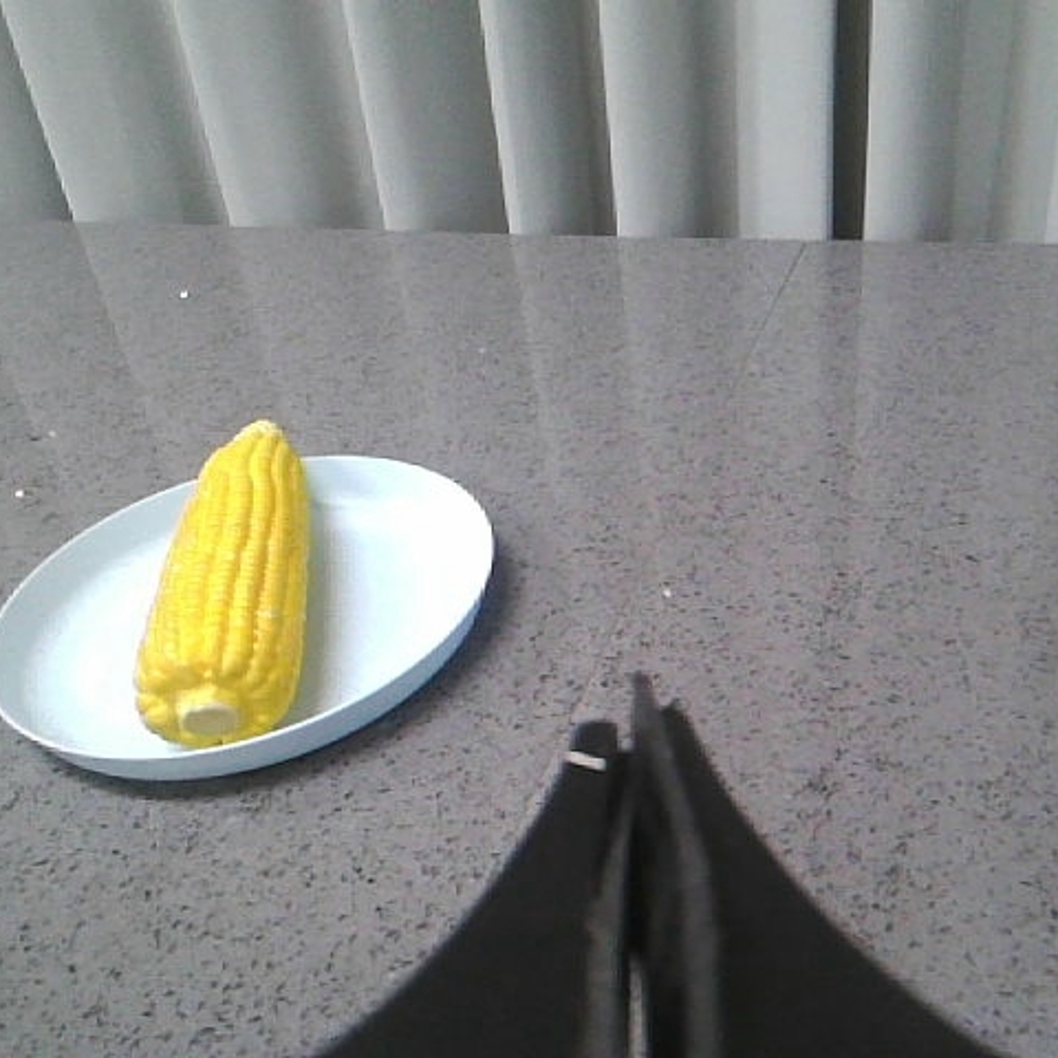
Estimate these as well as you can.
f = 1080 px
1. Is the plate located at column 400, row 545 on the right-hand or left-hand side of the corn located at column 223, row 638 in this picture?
Right
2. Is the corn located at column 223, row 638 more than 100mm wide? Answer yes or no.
No
